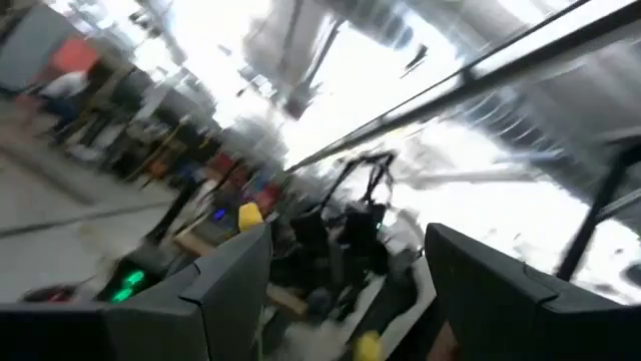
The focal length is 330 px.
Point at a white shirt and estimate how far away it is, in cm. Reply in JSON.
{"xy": [70, 84], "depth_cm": 470.3}
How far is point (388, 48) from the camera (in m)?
2.547
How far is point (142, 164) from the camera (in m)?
5.164
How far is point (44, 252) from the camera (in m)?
2.376
